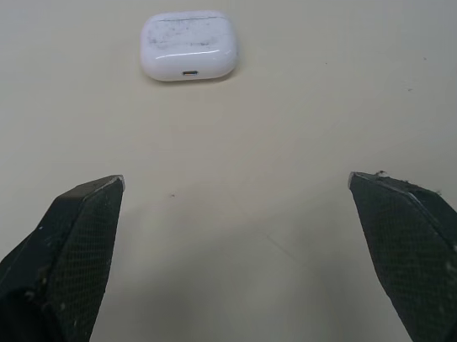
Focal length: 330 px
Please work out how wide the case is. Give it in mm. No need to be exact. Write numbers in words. Forty-eight millimetres
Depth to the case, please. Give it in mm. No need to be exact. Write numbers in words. One hundred sixty-two millimetres
